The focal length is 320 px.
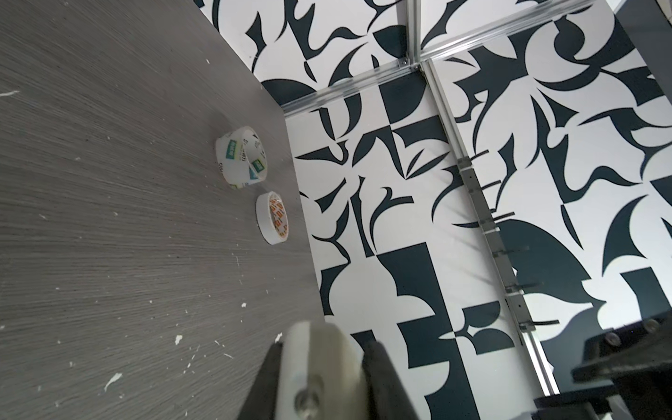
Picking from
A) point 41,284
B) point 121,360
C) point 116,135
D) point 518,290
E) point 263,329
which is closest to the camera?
point 41,284

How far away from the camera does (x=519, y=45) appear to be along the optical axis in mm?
858

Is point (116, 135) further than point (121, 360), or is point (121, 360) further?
point (116, 135)

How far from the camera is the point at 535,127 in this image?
82.0 centimetres

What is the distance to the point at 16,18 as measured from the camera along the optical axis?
8.98 inches

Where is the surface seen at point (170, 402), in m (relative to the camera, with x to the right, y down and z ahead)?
(-0.152, 0.163, 0.299)

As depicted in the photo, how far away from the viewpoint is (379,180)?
891mm

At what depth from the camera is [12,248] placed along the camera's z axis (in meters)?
0.20

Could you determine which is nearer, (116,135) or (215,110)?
(116,135)

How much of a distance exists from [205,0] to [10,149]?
496 mm

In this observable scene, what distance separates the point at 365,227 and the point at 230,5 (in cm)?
59.1

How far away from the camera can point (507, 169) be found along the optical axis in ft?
2.69

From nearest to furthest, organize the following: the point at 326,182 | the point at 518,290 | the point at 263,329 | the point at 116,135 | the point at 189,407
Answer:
the point at 116,135 → the point at 189,407 → the point at 263,329 → the point at 518,290 → the point at 326,182

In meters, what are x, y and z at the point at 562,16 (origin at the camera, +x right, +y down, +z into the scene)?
(0.615, -0.493, 0.843)

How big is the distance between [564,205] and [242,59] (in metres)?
0.84

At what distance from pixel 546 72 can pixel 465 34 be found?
0.758 feet

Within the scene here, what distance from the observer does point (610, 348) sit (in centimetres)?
18.9

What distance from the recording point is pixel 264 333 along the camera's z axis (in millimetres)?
497

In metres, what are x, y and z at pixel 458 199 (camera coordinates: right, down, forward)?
(0.317, -0.030, 0.836)

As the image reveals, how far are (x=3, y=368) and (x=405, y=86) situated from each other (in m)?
0.94

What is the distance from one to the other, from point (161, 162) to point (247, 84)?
1.304 ft

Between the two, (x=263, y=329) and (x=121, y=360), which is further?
(x=263, y=329)

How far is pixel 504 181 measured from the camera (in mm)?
817
